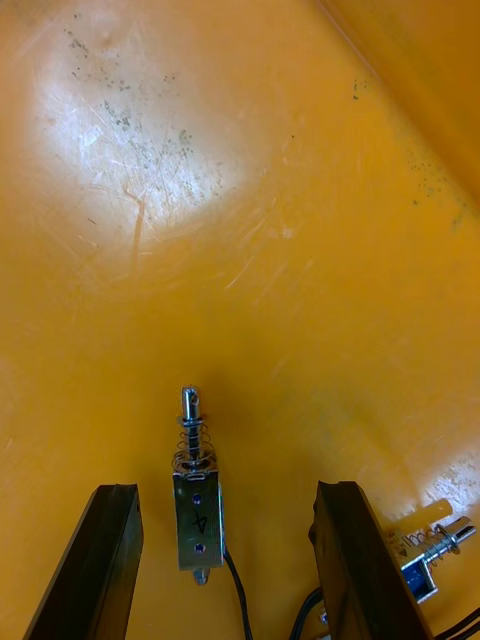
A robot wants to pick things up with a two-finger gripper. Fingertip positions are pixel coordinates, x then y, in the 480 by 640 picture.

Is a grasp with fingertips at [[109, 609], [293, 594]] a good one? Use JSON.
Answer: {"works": false, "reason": "misses"}

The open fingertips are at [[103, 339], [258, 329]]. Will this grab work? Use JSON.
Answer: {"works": false, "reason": "misses"}

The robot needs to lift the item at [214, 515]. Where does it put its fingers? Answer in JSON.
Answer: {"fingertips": [[140, 485], [255, 476]]}

